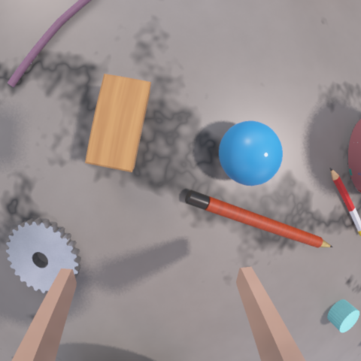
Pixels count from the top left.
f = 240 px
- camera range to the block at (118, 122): 12 cm
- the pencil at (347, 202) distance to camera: 18 cm
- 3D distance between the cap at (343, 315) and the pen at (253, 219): 17 cm
